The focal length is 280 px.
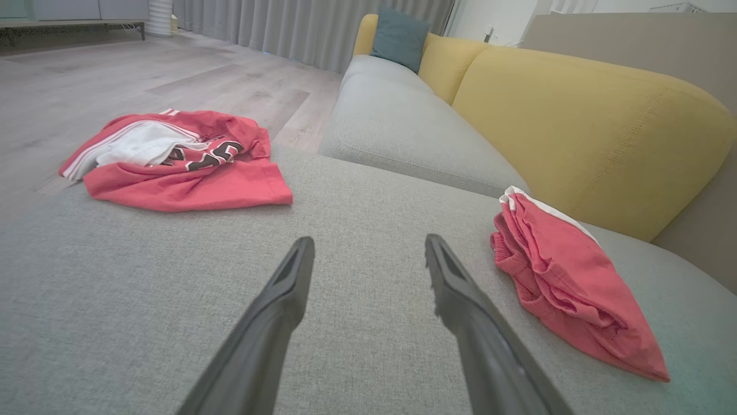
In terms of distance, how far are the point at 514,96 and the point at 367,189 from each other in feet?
2.91

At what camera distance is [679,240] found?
26.15 inches

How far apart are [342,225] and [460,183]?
45.8 centimetres

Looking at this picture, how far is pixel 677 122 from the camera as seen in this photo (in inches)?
21.14

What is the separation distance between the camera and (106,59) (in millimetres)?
1669

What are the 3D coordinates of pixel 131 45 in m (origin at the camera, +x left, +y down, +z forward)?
(1.827, -1.350, 2.067)

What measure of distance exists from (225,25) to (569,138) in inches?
150.23

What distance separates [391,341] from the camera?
20.9cm

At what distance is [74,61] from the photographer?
59.27 inches

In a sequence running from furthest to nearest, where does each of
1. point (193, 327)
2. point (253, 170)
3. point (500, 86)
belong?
1. point (500, 86)
2. point (253, 170)
3. point (193, 327)

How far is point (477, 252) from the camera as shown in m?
0.32

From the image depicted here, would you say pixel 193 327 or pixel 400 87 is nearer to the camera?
pixel 193 327

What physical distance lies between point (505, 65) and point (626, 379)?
118.7 cm

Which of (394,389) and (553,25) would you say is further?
(553,25)

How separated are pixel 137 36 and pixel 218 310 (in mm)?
3346

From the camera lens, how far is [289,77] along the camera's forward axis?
2517 millimetres

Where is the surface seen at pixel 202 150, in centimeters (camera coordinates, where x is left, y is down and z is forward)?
(19.0, -7.9, 31.8)

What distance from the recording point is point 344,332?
0.21 meters

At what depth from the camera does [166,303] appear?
0.19 meters

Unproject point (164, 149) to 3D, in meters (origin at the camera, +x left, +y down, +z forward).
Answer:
(0.212, -0.073, 0.287)

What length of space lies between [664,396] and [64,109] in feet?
5.94

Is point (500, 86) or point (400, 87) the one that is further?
point (400, 87)

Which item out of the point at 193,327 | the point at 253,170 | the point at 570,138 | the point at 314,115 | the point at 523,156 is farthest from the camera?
the point at 314,115
